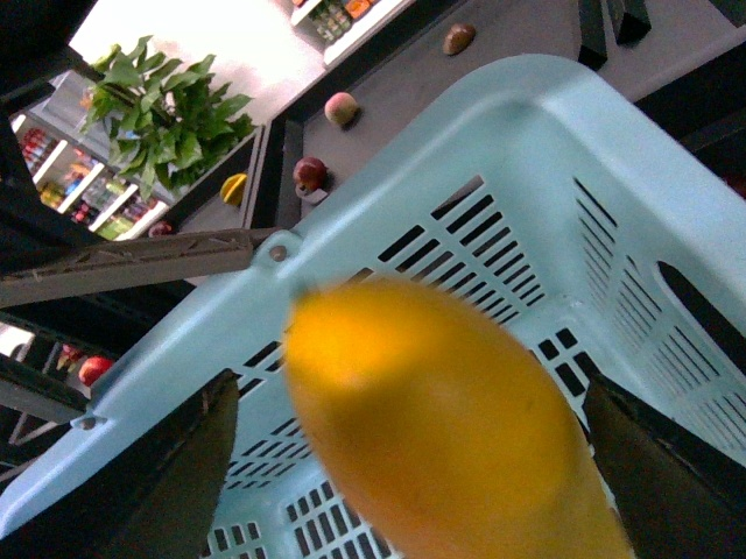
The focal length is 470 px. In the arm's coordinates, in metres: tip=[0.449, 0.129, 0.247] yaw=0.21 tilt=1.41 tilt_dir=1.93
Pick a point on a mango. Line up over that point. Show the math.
Mango: pixel (431, 408)
Spot straight below the gripper: (409, 389)
Error right in the picture ≈ 0.006 m
Error up in the picture ≈ -0.007 m
Picture right, in the arm's axes = (cos(yaw), sin(yaw)) = (cos(0.21), sin(0.21)) = (0.978, 0.208)
Picture up, in the arm's axes = (-sin(yaw), cos(yaw)) = (-0.208, 0.978)
Move = error right × picture right + error up × picture up = 0.006 × (0.978, 0.208) + (-0.007) × (-0.208, 0.978) = (0.007, -0.006) m
New position = tip + move = (0.449, 0.129) + (0.007, -0.006) = (0.456, 0.123) m
Length of the move = √(0.007² + (-0.006)²) = 0.009 m
Already lined up (within 0.02 m)? 0.009 < 0.02, so yes
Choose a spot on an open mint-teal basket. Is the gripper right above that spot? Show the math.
Open mint-teal basket: pixel (548, 153)
Spot straight below the gripper: (409, 389)
Error right in the picture ≈ 0.046 m
Error up in the picture ≈ 0.101 m
Picture right, in the arm's axes = (cos(yaw), sin(yaw)) = (cos(0.21), sin(0.21)) = (0.978, 0.208)
Picture up, in the arm's axes = (-sin(yaw), cos(yaw)) = (-0.208, 0.978)
Move = error right × picture right + error up × picture up = 0.046 × (0.978, 0.208) + 0.101 × (-0.208, 0.978) = (0.024, 0.108) m
New position = tip + move = (0.449, 0.129) + (0.024, 0.108) = (0.473, 0.237) m
Length of the move = √(0.024² + 0.108²) = 0.111 m
Lined up (within 0.02 m)? 0.111 ≥ 0.02, so no
